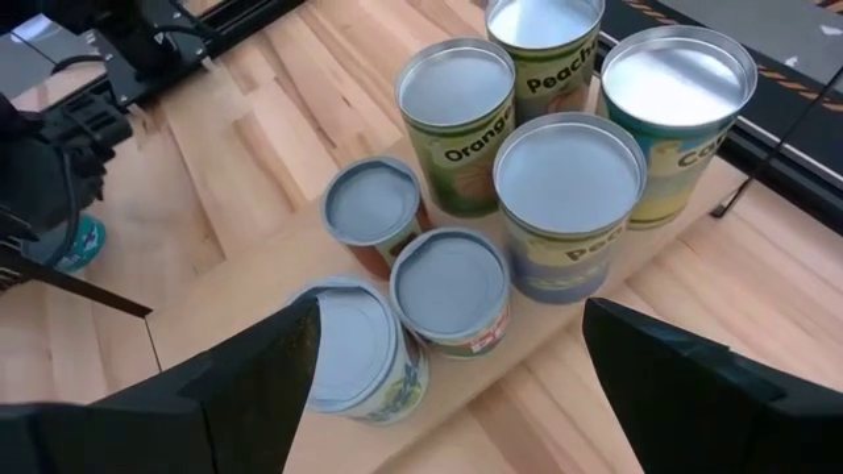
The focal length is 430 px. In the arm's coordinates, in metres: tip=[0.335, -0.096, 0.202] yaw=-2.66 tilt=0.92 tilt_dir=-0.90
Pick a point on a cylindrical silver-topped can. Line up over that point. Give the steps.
Cylindrical silver-topped can: at (680, 74)
Where the gripper would land: (508, 421)
Gap right in the image ≈ 0.109 m
Gap up in the image ≈ 0.139 m
Image right, in the arm's axes = (cos(yaw), sin(yaw)) = (cos(-2.66), sin(-2.66)) = (-0.886, -0.463)
Image up, in the arm's axes = (-sin(yaw), cos(yaw)) = (0.463, -0.886)
Move = gap right * image right + gap up * image up = 0.109 * (-0.886, -0.463) + 0.139 * (0.463, -0.886) = (-0.032, -0.174) m
Target = tip + move = (0.335, -0.096) + (-0.032, -0.174) = (0.303, -0.270) m
Distance to move = sqrt((-0.032)^2 + (-0.174)^2) = 0.177 m
Lined up before the move (within 0.02 m)? 0.177 >= 0.02, so no
